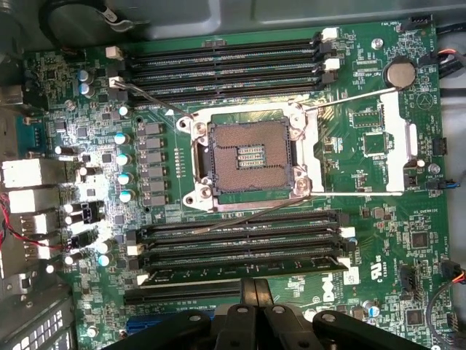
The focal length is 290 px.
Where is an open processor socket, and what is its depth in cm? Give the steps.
Pixel: (252, 156)
Endpoints: (192, 161), (312, 151)
Apparent size = √((312 − 192)² + (161 − 151)²) = 120 px
Physical size ≈ 8.6 cm
Depth = focal length × physical size / apparent size = 290 × 8.6 / 120 = 20.8 cm
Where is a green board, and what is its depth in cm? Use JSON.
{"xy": [364, 139], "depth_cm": 21.2}
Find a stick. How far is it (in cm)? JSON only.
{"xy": [236, 272], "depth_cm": 19.9}
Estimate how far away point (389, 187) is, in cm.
16.8
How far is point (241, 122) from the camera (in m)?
0.211
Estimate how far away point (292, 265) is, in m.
0.200
